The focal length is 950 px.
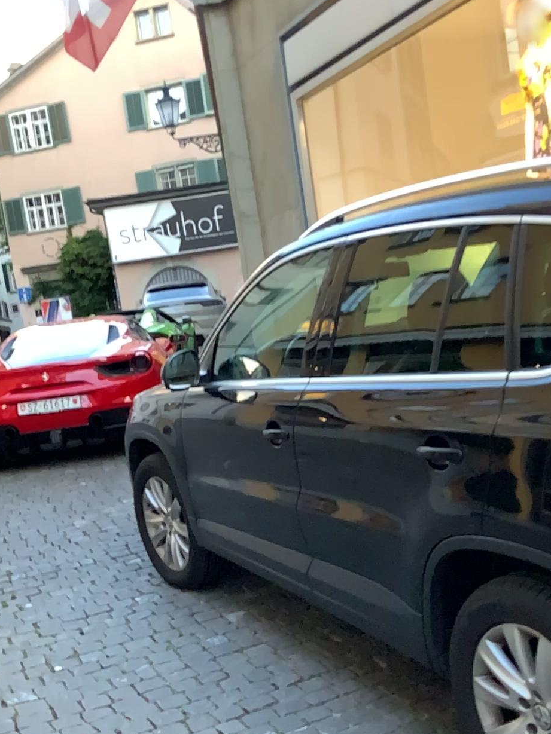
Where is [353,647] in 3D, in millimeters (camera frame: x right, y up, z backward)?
(300, -1083, -3607)

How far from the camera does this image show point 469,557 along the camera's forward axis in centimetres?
256

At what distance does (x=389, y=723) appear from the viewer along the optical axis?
9.72 feet

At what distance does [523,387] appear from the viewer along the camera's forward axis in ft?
7.34

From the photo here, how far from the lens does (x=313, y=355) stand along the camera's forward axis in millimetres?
3077

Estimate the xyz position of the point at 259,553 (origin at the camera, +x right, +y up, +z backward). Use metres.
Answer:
(-0.06, -0.70, -3.53)

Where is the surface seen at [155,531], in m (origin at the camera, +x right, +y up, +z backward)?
(-0.57, -0.78, -4.50)

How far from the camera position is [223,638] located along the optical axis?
3842 mm

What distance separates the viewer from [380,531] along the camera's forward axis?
2.71 metres

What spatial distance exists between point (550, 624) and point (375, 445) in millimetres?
757

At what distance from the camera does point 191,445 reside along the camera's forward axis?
389 cm

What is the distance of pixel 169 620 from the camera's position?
4095 millimetres

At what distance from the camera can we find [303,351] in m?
3.10
